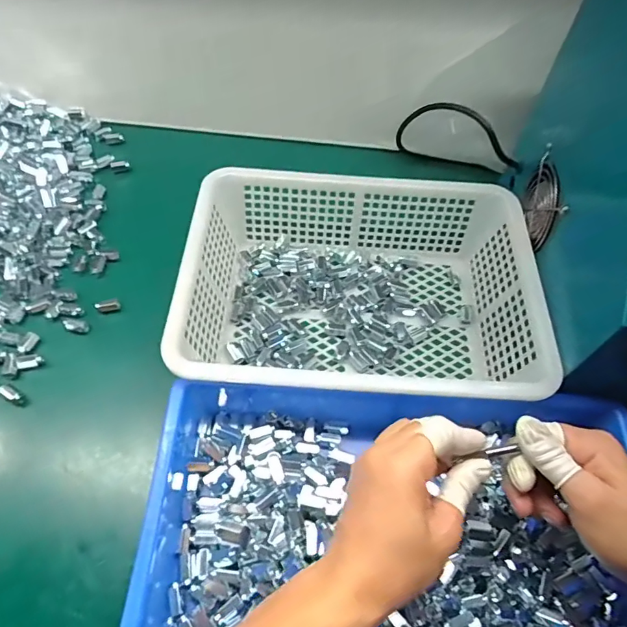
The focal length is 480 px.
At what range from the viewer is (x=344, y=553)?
0.872 ft

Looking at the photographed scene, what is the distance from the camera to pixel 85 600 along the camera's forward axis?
358 mm

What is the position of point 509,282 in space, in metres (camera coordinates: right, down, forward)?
(0.186, -0.029, 0.454)

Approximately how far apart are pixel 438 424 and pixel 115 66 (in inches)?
22.83

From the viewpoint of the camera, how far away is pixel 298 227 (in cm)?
52.4

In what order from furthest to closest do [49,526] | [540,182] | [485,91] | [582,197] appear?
1. [485,91]
2. [582,197]
3. [540,182]
4. [49,526]

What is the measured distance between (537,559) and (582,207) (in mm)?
349

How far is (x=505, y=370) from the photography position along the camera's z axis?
433 millimetres

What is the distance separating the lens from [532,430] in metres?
0.300

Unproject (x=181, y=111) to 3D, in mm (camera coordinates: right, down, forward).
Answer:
(-172, -262, 621)

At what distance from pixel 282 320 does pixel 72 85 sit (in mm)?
428

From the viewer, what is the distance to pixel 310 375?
0.380 meters

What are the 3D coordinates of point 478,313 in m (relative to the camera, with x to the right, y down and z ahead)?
(0.169, 0.000, 0.490)

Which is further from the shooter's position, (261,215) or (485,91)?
(485,91)

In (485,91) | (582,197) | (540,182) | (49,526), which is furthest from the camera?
(485,91)

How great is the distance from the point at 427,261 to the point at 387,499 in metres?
0.326

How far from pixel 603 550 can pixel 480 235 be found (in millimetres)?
317

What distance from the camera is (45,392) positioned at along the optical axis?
1.448ft

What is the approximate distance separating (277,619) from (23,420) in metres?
0.304

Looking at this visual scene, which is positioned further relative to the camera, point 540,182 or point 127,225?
point 127,225

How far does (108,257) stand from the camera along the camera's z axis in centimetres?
52.2

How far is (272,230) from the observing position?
52.8 centimetres
